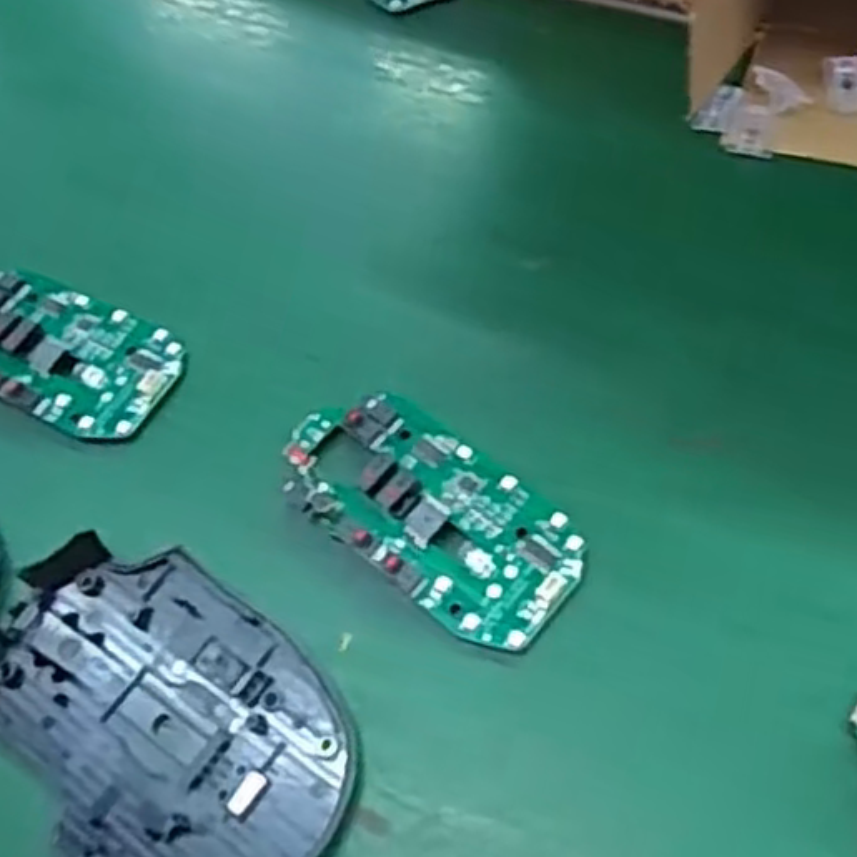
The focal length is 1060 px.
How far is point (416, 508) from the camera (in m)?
0.304
